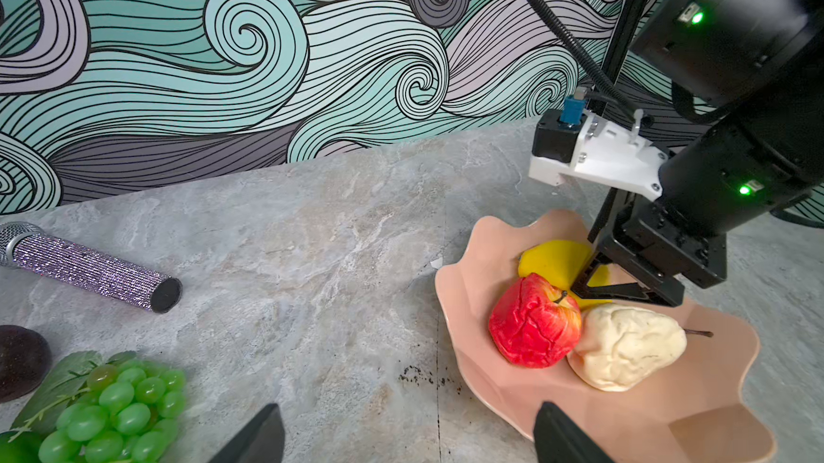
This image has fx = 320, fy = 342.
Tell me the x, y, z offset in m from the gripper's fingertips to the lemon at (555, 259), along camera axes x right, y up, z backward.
(0.143, 0.027, -0.213)

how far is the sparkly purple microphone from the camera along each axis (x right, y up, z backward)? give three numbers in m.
(-0.369, -0.024, -0.339)

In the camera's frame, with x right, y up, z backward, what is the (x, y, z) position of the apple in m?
(0.103, -0.064, -0.255)

